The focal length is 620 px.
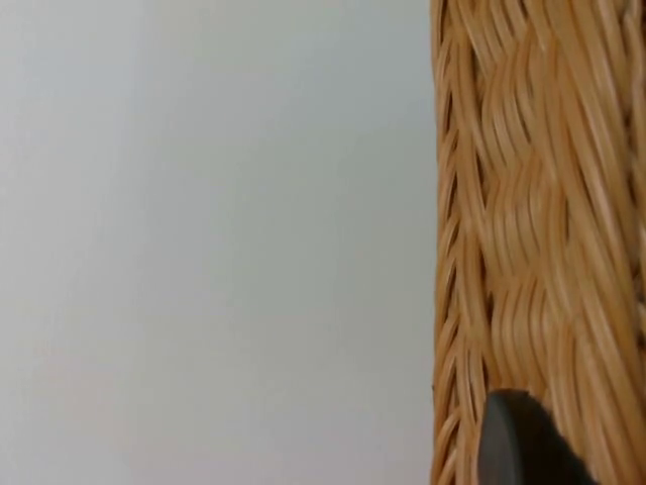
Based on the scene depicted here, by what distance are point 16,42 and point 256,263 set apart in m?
0.12

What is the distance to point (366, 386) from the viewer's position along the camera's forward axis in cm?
24.5

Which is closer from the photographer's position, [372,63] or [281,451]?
[281,451]

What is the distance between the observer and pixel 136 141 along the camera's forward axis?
24.0cm

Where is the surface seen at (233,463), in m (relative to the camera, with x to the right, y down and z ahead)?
(-0.034, 0.076, 0.226)

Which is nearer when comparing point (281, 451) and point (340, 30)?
point (281, 451)

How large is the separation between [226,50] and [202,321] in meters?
0.11

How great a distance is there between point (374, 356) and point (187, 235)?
0.288 ft

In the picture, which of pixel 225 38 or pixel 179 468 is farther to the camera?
pixel 225 38

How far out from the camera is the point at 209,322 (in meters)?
0.23

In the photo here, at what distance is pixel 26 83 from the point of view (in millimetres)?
233

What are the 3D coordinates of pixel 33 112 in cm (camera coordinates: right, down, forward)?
(-10.8, -5.2, 23.1)

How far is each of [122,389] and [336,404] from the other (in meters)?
0.08

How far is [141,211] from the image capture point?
23.5 cm

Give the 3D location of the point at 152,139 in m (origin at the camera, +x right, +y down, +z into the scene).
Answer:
(-0.068, -0.044, 0.242)

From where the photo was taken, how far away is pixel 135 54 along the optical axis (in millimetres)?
247

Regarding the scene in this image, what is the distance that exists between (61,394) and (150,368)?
0.100ft

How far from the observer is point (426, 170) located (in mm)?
271

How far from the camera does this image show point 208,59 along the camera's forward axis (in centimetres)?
25.5

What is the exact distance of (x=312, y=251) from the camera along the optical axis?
25.0cm

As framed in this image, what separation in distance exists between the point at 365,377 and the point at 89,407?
102 mm
